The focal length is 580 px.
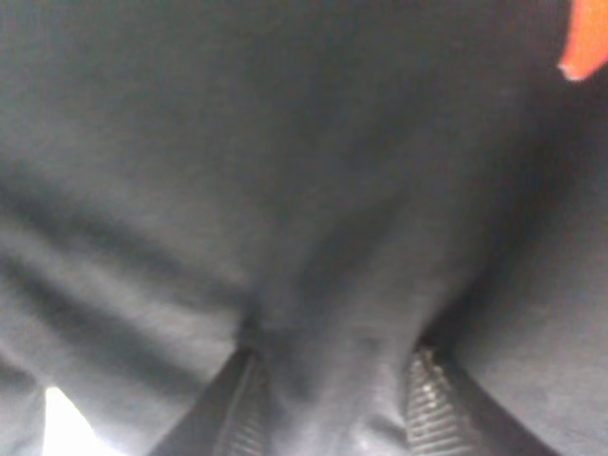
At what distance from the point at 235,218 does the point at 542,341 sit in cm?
7.4

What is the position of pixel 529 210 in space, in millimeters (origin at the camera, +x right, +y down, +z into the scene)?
(48, -3, 124)

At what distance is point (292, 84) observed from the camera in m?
0.12

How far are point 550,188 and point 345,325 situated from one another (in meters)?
0.05

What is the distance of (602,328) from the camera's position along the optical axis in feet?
0.41

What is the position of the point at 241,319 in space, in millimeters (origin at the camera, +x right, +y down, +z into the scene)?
(-15, 23, 140)

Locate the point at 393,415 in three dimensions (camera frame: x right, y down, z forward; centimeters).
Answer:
(2.1, 4.5, 13.8)

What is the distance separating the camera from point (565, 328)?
127mm

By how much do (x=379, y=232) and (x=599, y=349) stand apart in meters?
0.05

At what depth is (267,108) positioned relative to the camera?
0.12m

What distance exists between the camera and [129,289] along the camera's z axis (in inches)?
5.44

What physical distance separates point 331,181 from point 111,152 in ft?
0.16

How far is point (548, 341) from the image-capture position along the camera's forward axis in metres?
0.13

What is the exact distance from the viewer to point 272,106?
4.91 inches

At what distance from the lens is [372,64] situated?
118 millimetres

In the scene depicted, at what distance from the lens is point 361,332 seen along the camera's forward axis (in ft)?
0.44

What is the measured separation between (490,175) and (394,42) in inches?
1.38

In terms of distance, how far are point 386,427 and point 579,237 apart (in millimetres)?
62
